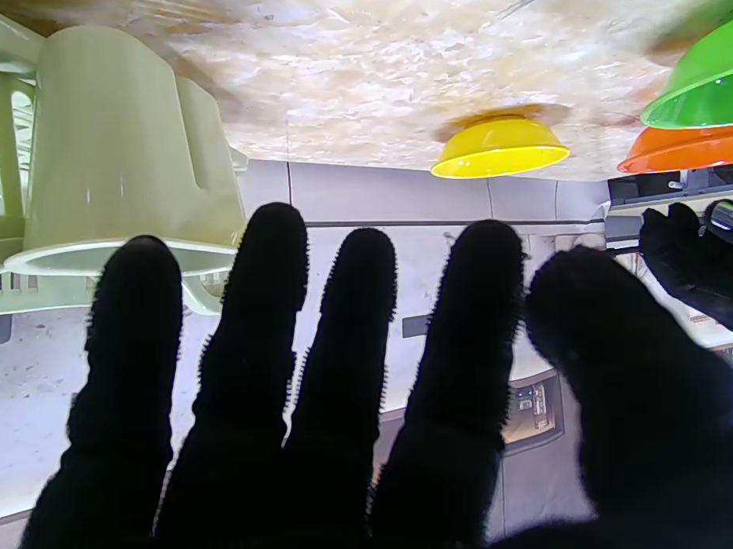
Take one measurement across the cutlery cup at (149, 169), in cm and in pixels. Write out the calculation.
Physical span ≈ 9.7 cm
Edges: (34, 152), (237, 183)
Apparent span = √((237 − 34)² + (183 − 152)²) = 205 px
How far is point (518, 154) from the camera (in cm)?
54.3
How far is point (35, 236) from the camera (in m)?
0.17
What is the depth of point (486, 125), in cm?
48.4
